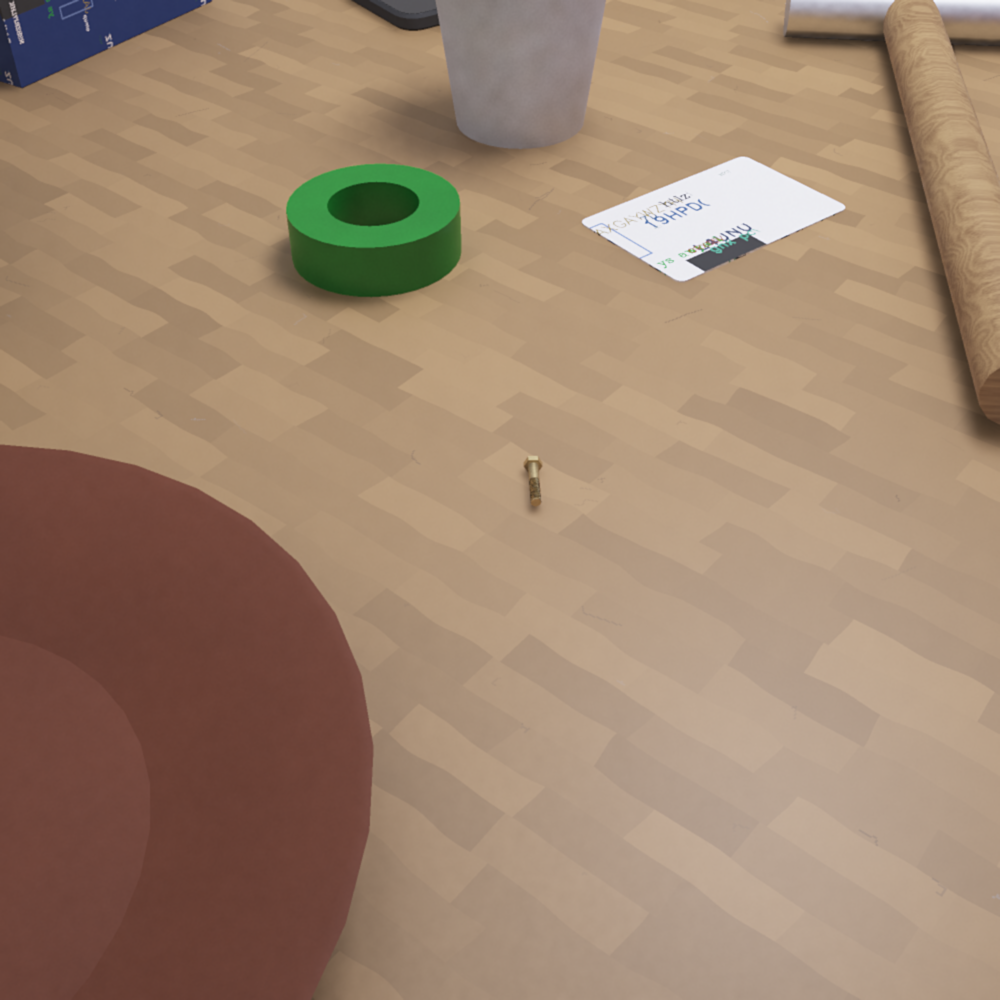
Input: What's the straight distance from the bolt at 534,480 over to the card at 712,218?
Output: 167 millimeters
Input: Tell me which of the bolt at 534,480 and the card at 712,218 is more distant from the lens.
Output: The card
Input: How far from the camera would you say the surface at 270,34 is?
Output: 603 millimeters
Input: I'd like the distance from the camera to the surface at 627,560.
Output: 329 millimeters
